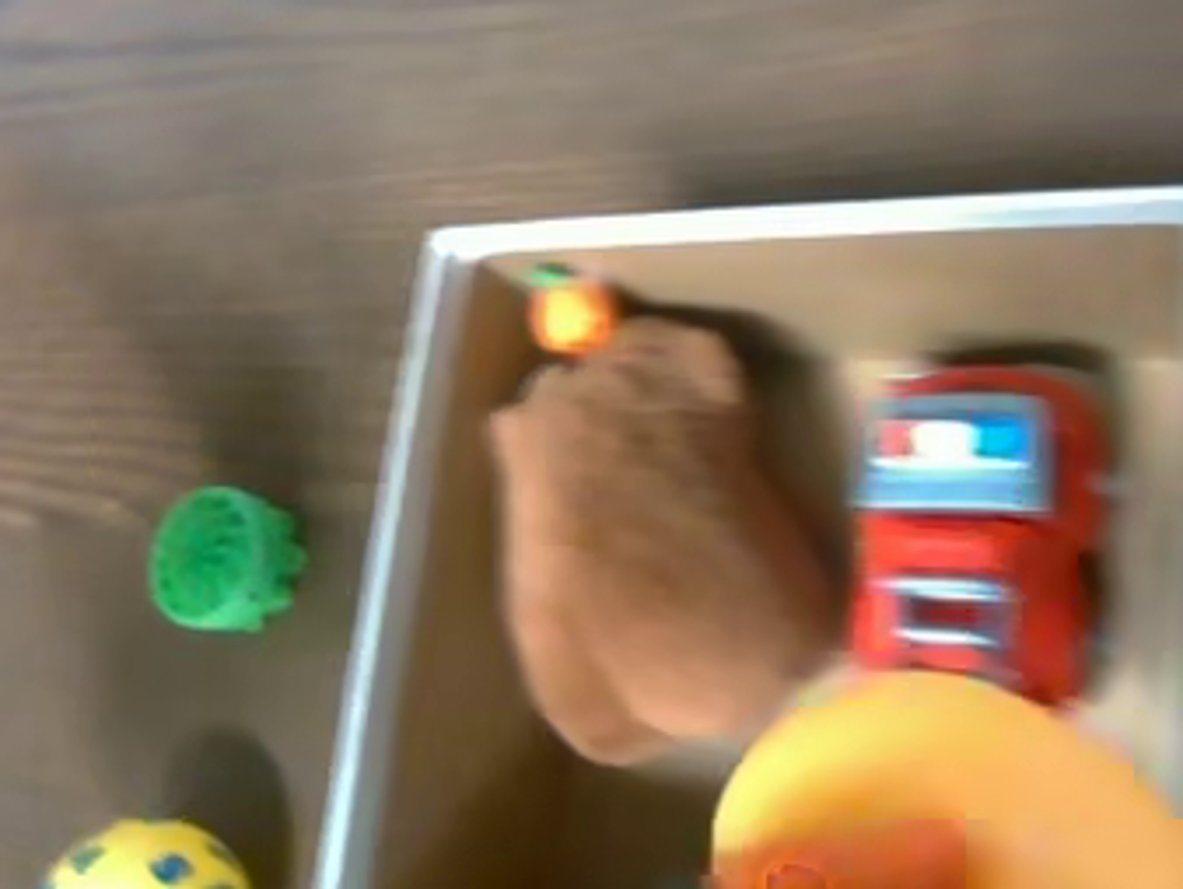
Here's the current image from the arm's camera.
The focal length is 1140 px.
If I push the disc from its right side, will it move toward the centre or away from the centre of the photo? Answer: away from the centre
Gust hitting the disc on its outward-facing side: would it move left or right in the photo? Answer: right
